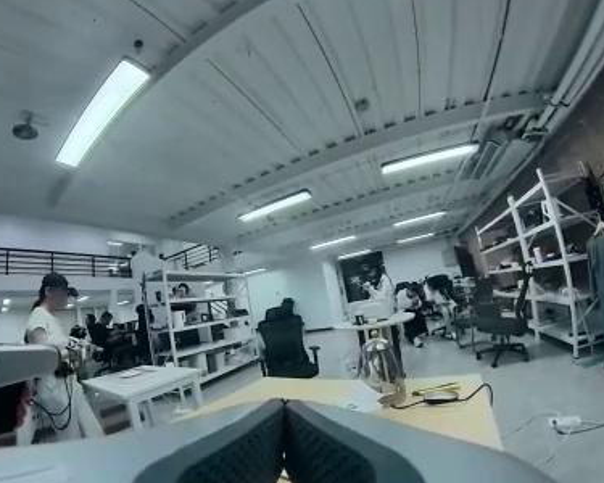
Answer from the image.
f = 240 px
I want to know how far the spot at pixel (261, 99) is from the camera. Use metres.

Around 2.005 m.

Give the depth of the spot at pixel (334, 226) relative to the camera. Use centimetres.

527.4 cm or so.

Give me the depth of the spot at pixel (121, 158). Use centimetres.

It's roughly 216.1 cm from the lens.

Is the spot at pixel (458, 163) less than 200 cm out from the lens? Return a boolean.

False

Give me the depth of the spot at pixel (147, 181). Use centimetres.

266.6 cm or so.

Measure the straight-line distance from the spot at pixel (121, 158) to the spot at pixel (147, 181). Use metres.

About 0.524 m.

